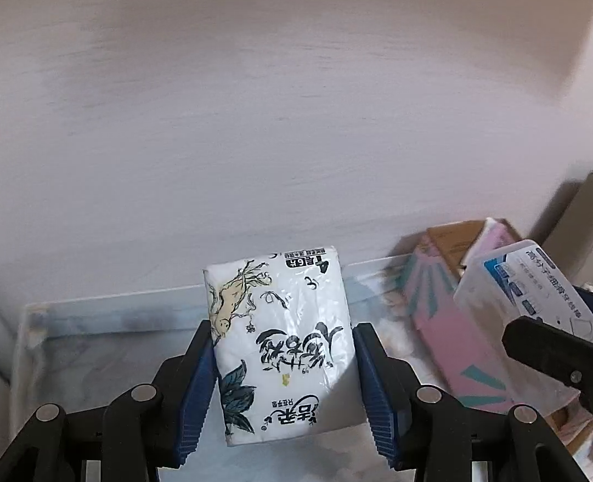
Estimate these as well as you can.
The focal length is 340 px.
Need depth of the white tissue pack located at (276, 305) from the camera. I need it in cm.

11.0 cm

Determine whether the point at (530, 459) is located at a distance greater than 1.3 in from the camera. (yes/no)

yes

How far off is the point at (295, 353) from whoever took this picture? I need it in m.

0.106 m

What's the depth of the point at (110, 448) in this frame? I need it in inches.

2.2 in

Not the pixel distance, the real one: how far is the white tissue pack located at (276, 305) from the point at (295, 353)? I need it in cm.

1.7 cm

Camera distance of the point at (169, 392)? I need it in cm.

7.9 cm

